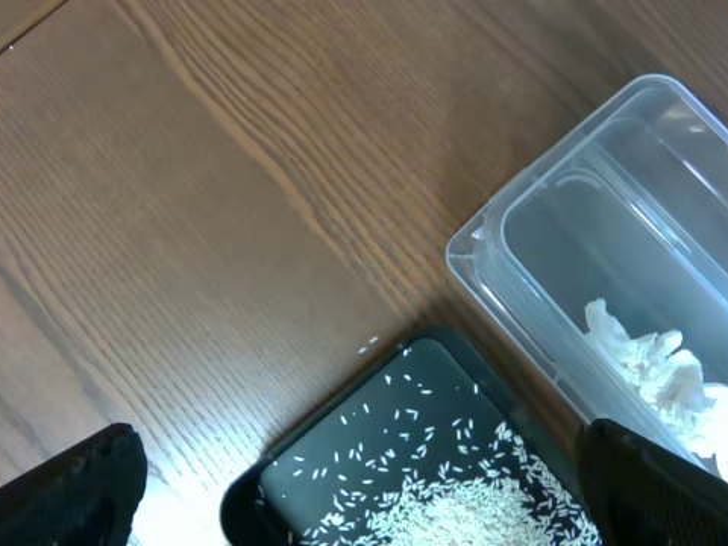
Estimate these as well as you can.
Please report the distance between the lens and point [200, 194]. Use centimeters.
36.1 cm
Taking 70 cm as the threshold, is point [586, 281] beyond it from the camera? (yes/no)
no
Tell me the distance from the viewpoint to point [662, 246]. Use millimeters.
357 mm
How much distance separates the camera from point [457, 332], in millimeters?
347 mm
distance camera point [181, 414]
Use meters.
0.341 m
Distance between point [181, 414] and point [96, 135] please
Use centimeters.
21.7 cm
